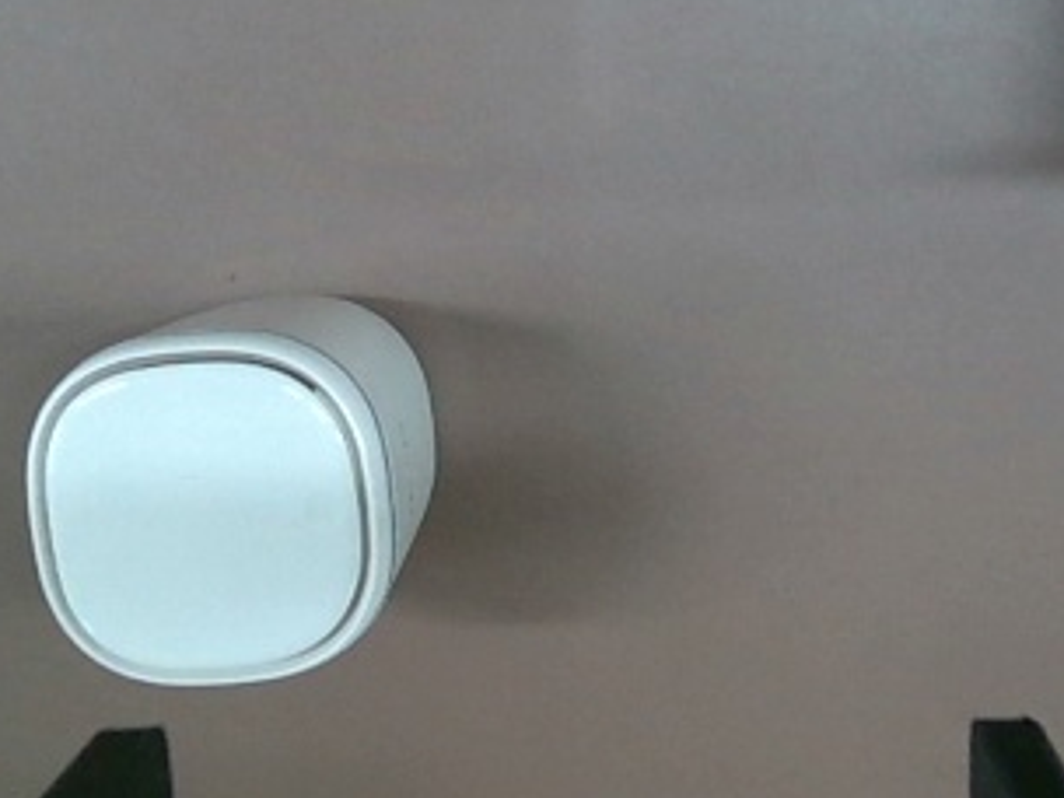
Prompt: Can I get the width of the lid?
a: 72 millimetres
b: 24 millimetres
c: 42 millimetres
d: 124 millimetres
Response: d

